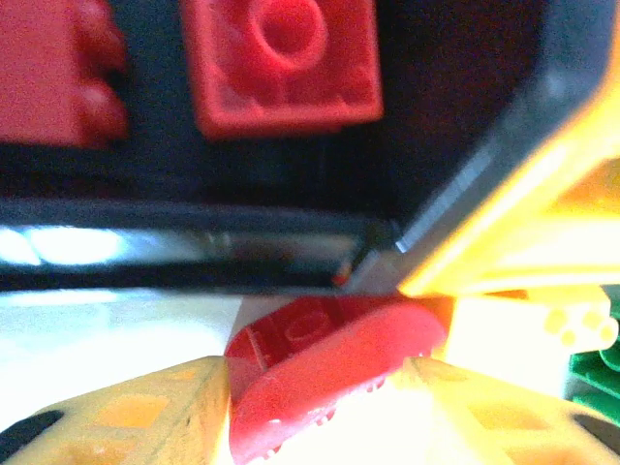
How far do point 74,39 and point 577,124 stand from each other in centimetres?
8.3

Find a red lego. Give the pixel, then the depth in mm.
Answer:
[334,339], 95 mm

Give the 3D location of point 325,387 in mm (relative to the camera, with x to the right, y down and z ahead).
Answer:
(4, 38, 93)

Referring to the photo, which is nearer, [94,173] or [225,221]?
[225,221]

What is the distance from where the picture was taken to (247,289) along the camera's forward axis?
0.083 m

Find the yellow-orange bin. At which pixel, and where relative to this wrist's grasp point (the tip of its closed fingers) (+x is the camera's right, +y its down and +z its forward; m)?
[523, 242], offset (0.051, -0.027, -0.003)

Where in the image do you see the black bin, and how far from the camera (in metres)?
(194, 218), 0.067 metres

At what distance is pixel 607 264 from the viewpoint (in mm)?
111

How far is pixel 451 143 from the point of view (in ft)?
0.192

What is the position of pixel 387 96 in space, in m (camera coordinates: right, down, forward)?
(0.015, -0.027, 0.076)

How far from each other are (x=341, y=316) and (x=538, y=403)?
0.049 metres

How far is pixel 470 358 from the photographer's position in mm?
109

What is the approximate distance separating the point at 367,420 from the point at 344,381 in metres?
0.054

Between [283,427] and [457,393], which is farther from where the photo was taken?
[283,427]

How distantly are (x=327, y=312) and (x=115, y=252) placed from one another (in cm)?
5.7

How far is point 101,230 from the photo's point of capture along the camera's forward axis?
6.4 cm

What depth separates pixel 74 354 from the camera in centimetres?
10.5

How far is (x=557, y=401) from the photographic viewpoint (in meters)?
0.067

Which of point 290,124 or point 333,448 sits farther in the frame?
point 333,448

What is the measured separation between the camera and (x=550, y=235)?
0.307ft
